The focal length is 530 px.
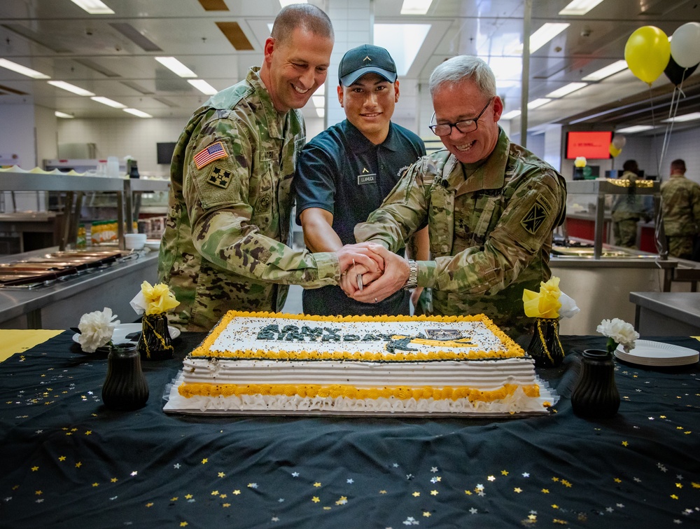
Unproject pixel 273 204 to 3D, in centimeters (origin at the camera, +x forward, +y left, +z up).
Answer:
(211, 30, 24)

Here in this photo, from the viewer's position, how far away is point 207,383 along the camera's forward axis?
1272 mm

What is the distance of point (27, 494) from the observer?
953 mm

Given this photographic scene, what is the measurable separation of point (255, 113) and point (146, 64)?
8.32 metres

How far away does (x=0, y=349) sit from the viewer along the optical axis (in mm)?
1764

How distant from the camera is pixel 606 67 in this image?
9.38 metres

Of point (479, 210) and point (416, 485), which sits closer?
point (416, 485)

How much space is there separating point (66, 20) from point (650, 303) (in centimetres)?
746

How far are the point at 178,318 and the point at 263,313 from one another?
0.51 metres

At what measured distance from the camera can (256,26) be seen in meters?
7.33

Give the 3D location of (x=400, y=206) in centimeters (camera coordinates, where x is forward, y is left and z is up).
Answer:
(217, -21, 24)

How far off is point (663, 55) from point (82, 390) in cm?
491

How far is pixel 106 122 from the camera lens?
51.6 feet

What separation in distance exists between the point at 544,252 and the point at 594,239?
2.64 metres

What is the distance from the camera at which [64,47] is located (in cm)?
825

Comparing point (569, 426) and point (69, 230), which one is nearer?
point (569, 426)

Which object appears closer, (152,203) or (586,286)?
(586,286)

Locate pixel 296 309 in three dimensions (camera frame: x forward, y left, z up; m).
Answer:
(5.85, 0.59, -0.49)

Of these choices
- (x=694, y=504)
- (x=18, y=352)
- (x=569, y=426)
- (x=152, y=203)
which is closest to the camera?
(x=694, y=504)

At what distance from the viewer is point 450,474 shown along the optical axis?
1021 mm

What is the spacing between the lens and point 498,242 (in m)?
1.91

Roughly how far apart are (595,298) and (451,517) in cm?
382

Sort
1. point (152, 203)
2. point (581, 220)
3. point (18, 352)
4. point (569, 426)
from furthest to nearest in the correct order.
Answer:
point (152, 203) → point (581, 220) → point (18, 352) → point (569, 426)
